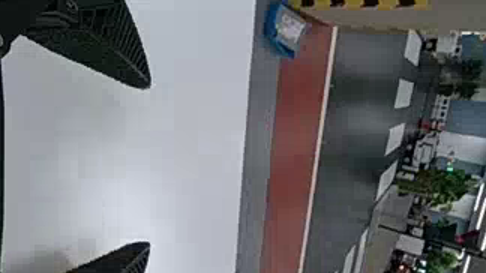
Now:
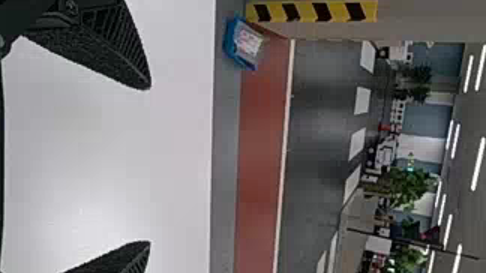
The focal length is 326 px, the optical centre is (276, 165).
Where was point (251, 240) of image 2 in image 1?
[280, 229]
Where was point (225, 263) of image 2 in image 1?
[253, 249]
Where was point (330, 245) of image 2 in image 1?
[360, 241]
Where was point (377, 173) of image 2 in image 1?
[414, 170]
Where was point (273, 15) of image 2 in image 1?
[317, 0]
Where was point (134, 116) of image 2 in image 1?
[165, 87]
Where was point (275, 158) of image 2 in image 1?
[309, 148]
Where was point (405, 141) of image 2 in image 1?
[447, 139]
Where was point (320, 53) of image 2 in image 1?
[362, 42]
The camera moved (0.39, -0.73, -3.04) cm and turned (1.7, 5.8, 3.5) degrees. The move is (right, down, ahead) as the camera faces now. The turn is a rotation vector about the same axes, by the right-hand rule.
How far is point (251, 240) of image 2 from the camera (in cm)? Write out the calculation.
In image 1: (280, 229)
Lens distortion: small
Corrected for the turn = (280, 229) rotated by (-1.7, -5.8, -3.5) degrees = (251, 240)
Parallax in x = 251 − 251 = 0 px, too small to triangulate
Estimated depth ≈ 272.0 cm
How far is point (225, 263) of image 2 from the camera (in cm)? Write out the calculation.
In image 1: (253, 249)
Lens distortion: small
Corrected for the turn = (253, 249) rotated by (-1.7, -5.8, -3.5) degrees = (225, 263)
Parallax in x = 225 − 225 = 0 px, too small to triangulate
Estimated depth ≈ 233.2 cm
